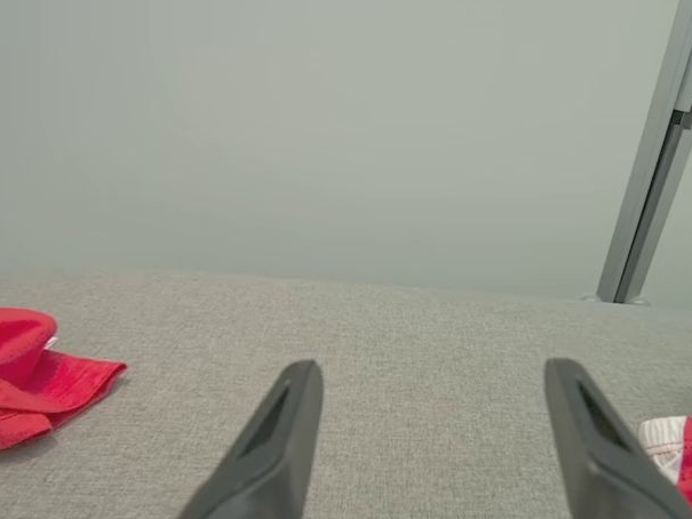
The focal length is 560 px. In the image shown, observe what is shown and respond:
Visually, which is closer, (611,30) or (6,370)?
(6,370)

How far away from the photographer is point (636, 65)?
0.620 m

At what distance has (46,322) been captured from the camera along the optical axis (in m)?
0.304

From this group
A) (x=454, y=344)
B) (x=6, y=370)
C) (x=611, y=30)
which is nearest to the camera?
(x=6, y=370)

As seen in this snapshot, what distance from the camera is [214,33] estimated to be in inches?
26.21

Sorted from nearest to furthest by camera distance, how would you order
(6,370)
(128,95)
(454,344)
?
(6,370) < (454,344) < (128,95)

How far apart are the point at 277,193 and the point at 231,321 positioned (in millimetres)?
370

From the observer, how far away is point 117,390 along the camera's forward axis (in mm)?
302

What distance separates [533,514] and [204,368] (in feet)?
0.630

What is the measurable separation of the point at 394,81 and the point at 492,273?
0.268 m

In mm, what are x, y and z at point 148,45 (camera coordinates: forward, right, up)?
(679, -208, 228)

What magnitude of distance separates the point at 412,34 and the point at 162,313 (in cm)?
42.3

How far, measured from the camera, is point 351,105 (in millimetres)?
677

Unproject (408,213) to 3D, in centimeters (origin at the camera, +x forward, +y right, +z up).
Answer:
(71.8, 8.1, 5.8)

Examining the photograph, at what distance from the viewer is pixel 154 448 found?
26.0cm

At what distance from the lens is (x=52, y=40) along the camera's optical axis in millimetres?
688

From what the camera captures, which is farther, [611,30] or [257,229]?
[257,229]

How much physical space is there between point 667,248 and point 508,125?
11.05 inches

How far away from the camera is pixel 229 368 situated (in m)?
0.319

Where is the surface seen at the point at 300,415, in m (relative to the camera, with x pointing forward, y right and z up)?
(0.087, -0.007, -0.024)

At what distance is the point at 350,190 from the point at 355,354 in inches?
15.95

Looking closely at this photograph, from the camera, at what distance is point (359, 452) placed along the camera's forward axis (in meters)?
0.254

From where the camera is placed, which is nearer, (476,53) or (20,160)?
(476,53)
